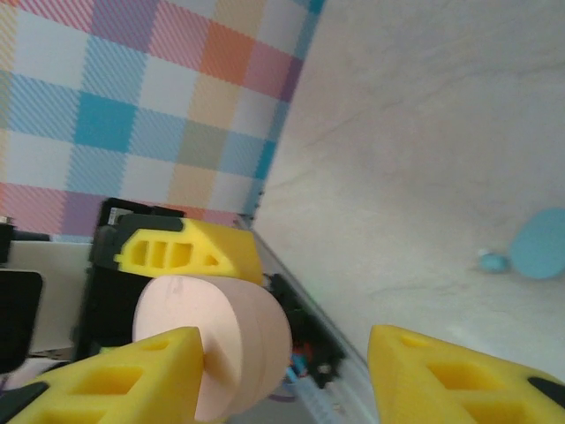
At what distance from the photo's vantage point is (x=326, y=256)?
1.687ft

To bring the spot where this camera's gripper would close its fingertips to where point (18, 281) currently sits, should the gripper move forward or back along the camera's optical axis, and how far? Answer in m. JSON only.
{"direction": "forward", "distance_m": 0.046}

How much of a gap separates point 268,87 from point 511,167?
49.0 centimetres

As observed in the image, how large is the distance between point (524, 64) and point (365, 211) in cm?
22.7

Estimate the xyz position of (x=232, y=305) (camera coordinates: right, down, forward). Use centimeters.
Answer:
(-1.3, 2.5, 9.5)

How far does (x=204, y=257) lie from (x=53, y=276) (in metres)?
0.088

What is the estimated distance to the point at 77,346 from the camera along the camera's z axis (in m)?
0.159

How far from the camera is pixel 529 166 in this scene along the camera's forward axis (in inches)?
11.91

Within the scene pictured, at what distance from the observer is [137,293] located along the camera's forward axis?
0.177 meters

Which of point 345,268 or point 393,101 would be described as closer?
point 393,101

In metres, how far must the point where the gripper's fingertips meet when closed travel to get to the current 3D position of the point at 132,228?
0.093

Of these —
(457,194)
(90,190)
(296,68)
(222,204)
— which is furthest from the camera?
(222,204)

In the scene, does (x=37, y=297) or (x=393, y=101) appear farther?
(x=393, y=101)

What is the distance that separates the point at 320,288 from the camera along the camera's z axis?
1.697ft

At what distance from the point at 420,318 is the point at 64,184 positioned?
23.38 inches

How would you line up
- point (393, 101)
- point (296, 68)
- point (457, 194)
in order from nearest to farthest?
point (457, 194), point (393, 101), point (296, 68)

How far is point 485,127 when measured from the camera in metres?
0.340

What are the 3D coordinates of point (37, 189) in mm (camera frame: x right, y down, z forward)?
(-408, -40, 581)

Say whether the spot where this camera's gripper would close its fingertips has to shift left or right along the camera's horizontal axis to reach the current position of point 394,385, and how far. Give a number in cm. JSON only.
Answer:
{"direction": "right", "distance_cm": 2.3}

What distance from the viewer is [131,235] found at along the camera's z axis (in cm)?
15.1

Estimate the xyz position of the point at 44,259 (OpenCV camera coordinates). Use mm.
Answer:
(-110, 22, 162)

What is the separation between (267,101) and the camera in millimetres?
703

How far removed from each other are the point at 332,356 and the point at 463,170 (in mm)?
289

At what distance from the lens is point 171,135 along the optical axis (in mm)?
644

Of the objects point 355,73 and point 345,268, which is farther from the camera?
point 355,73

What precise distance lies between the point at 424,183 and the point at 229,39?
44.0 cm

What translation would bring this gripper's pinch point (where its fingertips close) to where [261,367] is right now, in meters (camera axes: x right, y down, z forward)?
(-0.006, 0.008, 0.003)
